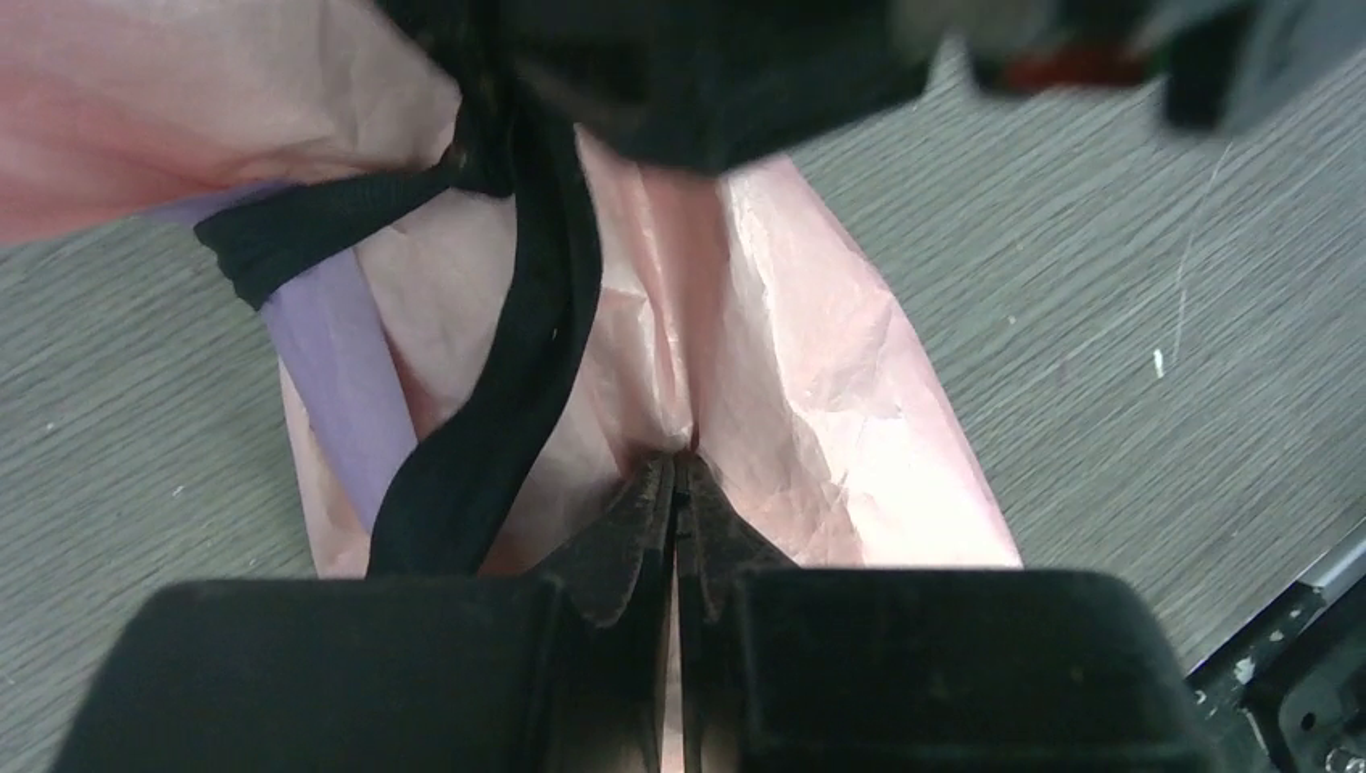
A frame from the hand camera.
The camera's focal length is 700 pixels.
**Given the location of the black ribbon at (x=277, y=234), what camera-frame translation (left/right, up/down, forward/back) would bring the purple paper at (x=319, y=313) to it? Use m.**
left 0.007 m; up 0.015 m; back 0.003 m

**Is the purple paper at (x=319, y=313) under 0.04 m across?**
yes

